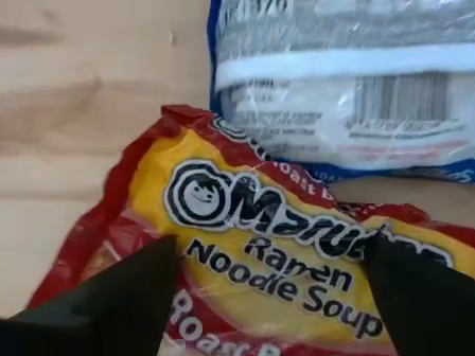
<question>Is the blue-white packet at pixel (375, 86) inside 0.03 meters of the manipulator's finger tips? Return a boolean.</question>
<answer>False</answer>
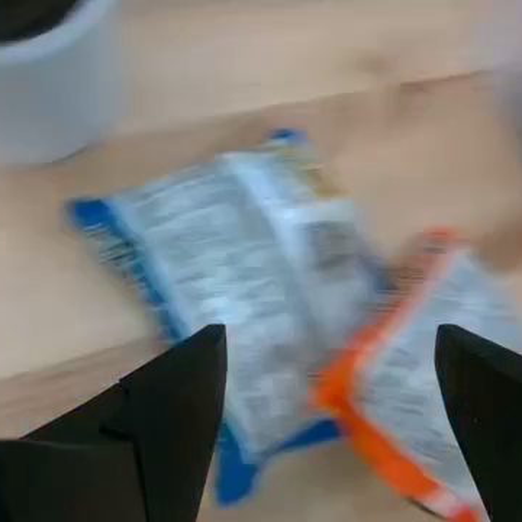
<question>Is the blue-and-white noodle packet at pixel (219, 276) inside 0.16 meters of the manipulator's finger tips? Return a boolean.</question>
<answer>True</answer>
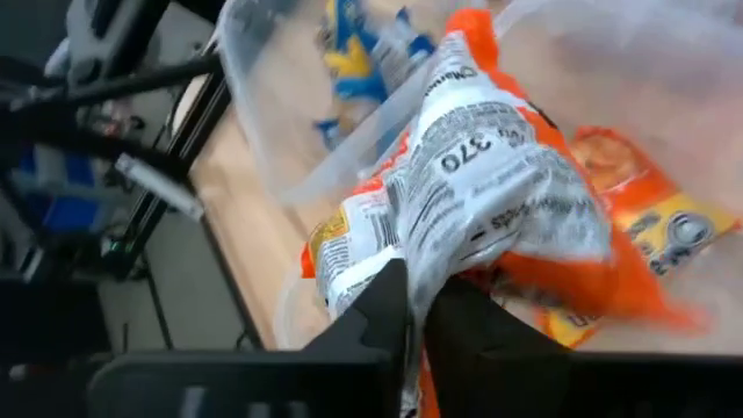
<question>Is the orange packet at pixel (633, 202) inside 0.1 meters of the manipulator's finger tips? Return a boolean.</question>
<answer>False</answer>
